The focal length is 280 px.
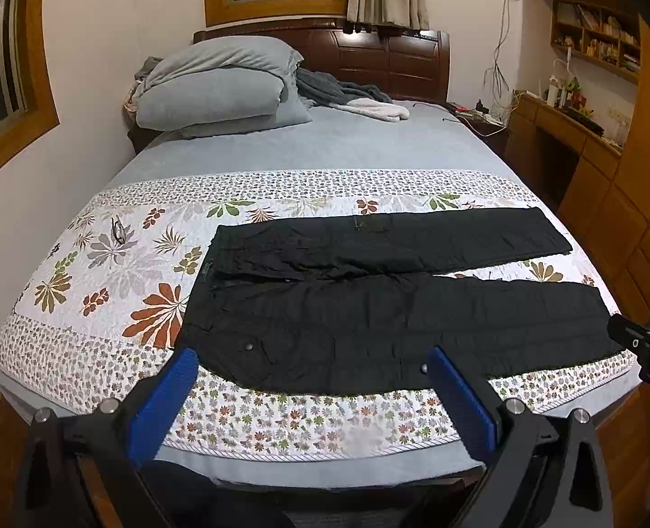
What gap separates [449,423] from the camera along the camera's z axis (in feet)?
1.111

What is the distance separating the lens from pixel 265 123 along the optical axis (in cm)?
114.0

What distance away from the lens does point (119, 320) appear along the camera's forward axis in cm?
43.2

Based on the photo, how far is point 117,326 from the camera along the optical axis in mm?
420

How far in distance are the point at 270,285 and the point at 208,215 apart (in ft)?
1.086

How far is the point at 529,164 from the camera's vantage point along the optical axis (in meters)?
1.743

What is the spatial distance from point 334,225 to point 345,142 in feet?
1.814

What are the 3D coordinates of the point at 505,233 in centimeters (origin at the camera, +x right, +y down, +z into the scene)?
(47.5, -8.3, 62.4)

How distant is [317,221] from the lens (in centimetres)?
68.3

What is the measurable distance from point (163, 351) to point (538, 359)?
2.196 ft

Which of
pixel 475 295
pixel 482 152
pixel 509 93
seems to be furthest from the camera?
pixel 509 93

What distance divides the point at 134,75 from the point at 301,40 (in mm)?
1275

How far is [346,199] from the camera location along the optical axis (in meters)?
0.768

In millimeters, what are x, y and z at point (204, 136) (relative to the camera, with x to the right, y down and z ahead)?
(-562, -604, 1135)

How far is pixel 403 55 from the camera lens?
1510mm

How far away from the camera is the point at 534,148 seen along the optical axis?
1632 millimetres

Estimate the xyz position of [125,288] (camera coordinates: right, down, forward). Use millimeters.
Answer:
(-432, 49, 494)

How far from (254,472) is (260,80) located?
4.217 ft

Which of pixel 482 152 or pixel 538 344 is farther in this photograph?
pixel 482 152

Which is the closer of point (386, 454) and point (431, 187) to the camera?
point (386, 454)

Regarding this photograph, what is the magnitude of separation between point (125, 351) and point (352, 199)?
0.664 metres

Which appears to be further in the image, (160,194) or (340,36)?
(340,36)

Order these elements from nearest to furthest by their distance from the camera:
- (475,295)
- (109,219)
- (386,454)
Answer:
(386,454), (475,295), (109,219)
